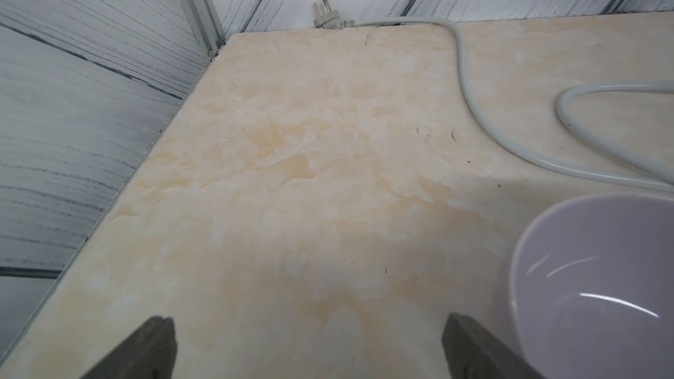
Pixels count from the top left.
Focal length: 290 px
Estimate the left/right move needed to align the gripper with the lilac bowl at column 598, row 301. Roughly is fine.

right: 6 in

